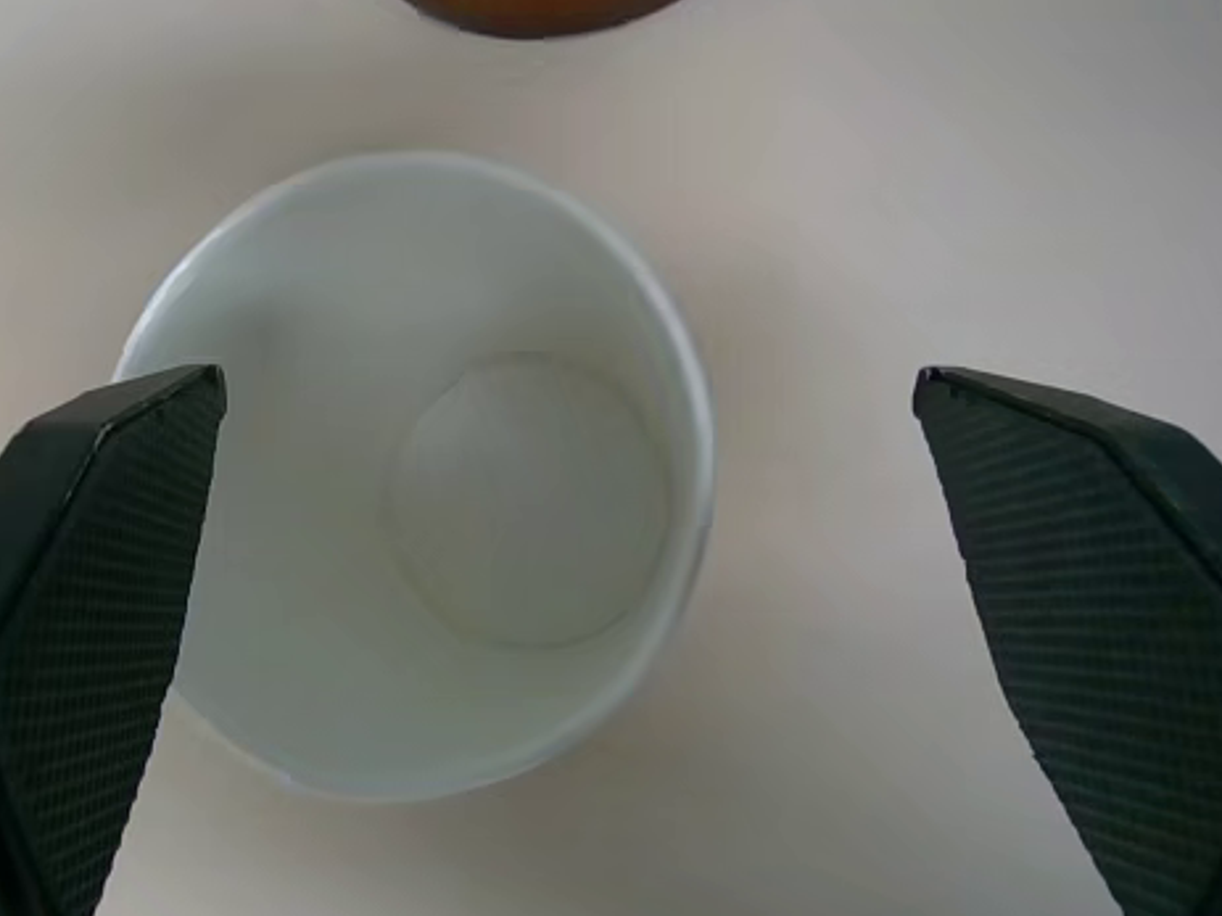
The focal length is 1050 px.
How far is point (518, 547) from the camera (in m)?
0.200
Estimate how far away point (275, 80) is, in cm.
23.7
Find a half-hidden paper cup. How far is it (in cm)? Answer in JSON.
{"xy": [463, 502], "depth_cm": 20.6}
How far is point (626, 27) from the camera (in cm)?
22.0
